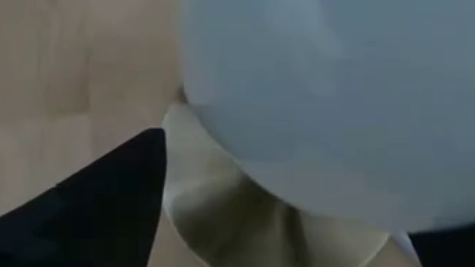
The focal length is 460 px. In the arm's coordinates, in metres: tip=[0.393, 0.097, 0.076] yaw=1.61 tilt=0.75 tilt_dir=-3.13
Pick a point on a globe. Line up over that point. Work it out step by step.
Globe: at (414, 7)
Where the gripper would land: (275, 144)
Offset right in the image ≈ 0.011 m
Offset up in the image ≈ 0.005 m
Image right, in the arm's axes = (cos(yaw), sin(yaw)) = (cos(1.61), sin(1.61)) = (-0.039, 0.999)
Image up, in the arm's axes = (-sin(yaw), cos(yaw)) = (-0.999, -0.039)
Move = offset right × image right + offset up × image up = 0.011 × (-0.039, 0.999) + 0.005 × (-0.999, -0.039) = (-0.005, 0.011) m
Target = tip + move = (0.393, 0.097) + (-0.005, 0.011) = (0.388, 0.108) m
Distance to move = √((-0.005)² + 0.011²) = 0.012 m
Already lined up (within 0.02 m)? 0.012 < 0.02, so yes
